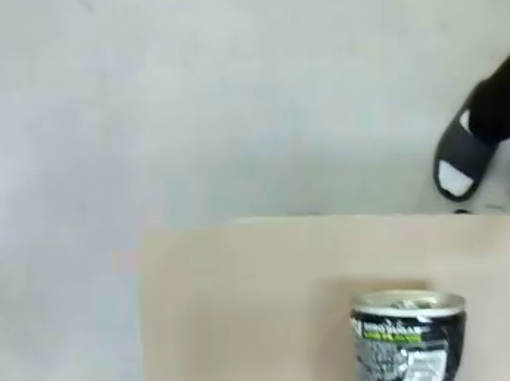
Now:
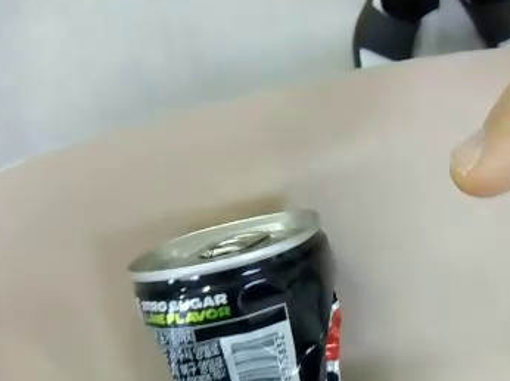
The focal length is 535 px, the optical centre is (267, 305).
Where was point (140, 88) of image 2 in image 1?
[241, 151]
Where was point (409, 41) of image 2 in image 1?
[484, 161]
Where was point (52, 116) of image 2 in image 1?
[155, 156]
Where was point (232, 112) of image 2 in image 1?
[416, 224]
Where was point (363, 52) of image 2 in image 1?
[442, 163]
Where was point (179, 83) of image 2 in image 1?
[277, 154]
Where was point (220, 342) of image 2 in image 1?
[409, 354]
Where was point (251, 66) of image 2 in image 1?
[343, 154]
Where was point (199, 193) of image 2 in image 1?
[385, 269]
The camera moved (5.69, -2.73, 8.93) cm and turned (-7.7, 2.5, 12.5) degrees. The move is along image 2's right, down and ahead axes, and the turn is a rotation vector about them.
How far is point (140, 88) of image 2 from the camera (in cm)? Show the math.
In image 1: (241, 151)
Lens distortion: too large to triangulate
Estimated depth: about 94.0 cm
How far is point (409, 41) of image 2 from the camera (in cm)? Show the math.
In image 1: (484, 161)
Lens distortion: too large to triangulate
Estimated depth: about 89.0 cm
